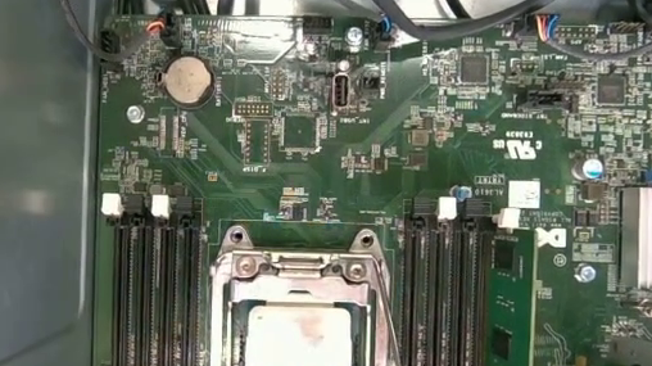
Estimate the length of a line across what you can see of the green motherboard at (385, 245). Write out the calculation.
Physical size ≈ 22.4 cm
Opposite edges: (98, 245), (620, 245)
Size in pixels = 620 - 98 = 522 px
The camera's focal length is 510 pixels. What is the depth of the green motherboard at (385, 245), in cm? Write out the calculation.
Distance = focal length * physical size / size in pixels = 510 * 22.4 / 522 = 21.9 cm
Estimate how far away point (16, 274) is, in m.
0.17
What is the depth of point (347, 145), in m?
0.22
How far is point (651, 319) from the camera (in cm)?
21.3
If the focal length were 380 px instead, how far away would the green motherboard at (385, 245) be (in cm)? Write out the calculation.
Distance = focal length * physical size / size in pixels = 380 * 22.4 / 522 = 16.3 cm
